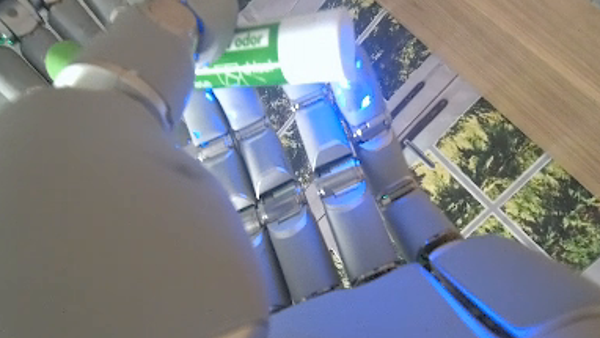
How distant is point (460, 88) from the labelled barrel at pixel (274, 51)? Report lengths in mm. ~471 millimetres
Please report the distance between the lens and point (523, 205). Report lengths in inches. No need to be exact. ~18 inches
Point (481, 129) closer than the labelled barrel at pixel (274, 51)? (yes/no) no
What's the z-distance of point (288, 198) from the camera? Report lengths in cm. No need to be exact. ~14 centimetres
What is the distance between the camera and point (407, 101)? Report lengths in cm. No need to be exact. ~55 centimetres
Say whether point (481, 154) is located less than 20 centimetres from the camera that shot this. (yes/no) no
